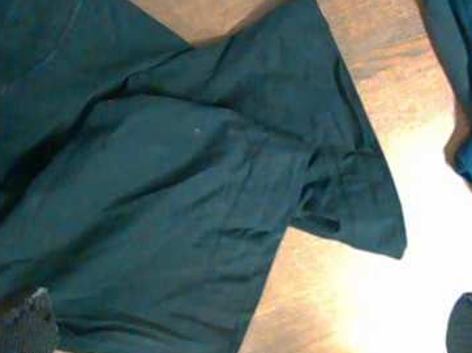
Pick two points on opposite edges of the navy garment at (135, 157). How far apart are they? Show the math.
True size ≈ 34.9 cm
Edge pixels: (87, 352), (167, 29)
Size in pixels = √((167 − 87)² + (352 − 29)²) = 333 px
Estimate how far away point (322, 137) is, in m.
0.413
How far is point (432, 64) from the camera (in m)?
0.412
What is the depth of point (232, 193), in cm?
41.2
